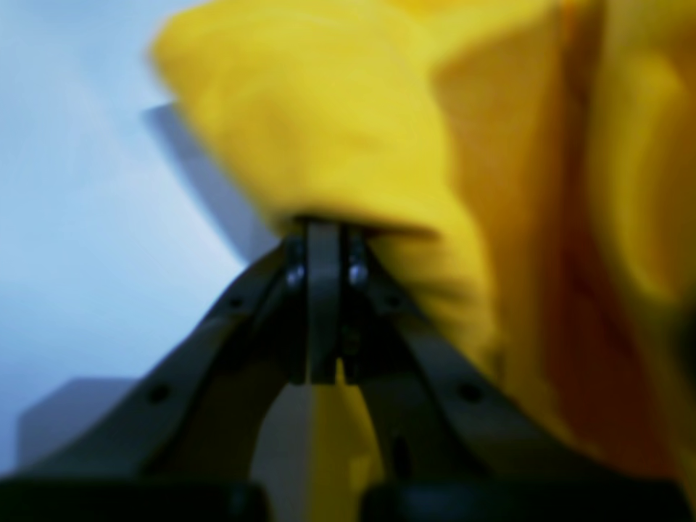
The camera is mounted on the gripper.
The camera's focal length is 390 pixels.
The range from the camera to pixel (95, 152) is 11 cm.
The depth of pixel (262, 269) is 9 cm.
For pixel (425, 344) versus pixel (252, 235), closer to the camera is pixel (425, 344).
The range from the camera to pixel (166, 112) is 11 cm.
Pixel (262, 269) and pixel (95, 152) sit about 6 cm from each other.
The distance of pixel (252, 235) from pixel (329, 309) is about 4 cm.
